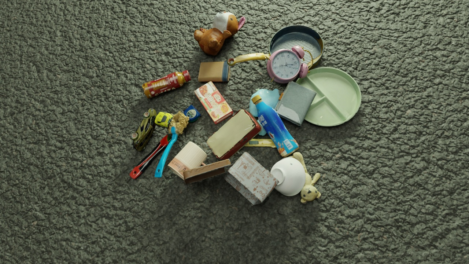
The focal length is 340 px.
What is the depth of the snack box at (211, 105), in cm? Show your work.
Endpoints: (202, 85), (224, 119)
True span ≈ 14.4 cm
Span in pixels = √((224 − 202)² + (119 − 85)²) = 40 px
Distance = focal length × true span ÷ span in pixels = 340 × 14.4 ÷ 40 = 122.4 cm
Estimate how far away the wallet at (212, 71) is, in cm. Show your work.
Endpoints: (198, 72), (230, 71)
True span ≈ 11.7 cm
Span in pixels = √((230 − 198)² + (72 − 71)²) = 32 px
Distance = focal length × true span ÷ span in pixels = 340 × 11.7 ÷ 32 = 124.3 cm
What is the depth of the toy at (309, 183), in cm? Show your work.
Endpoints: (299, 152), (310, 201)
True span ≈ 15.4 cm
Span in pixels = √((310 − 299)² + (201 − 152)²) = 50 px
Distance = focal length × true span ÷ span in pixels = 340 × 15.4 ÷ 50 = 104.7 cm
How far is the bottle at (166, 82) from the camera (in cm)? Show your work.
Endpoints: (143, 91), (189, 74)
True span ≈ 18.0 cm
Span in pixels = √((189 − 143)² + (91 − 74)²) = 49 px
Distance = focal length × true span ÷ span in pixels = 340 × 18.0 ÷ 49 = 124.9 cm
